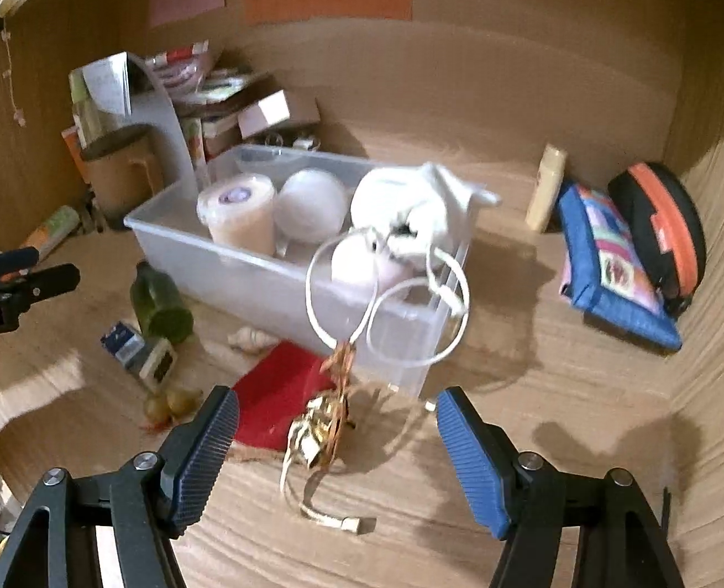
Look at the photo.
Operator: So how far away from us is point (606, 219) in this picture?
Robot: Depth: 25.6 centimetres.
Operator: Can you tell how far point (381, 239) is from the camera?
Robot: It's 21.6 centimetres away.
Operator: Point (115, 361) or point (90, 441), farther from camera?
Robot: I think point (115, 361).
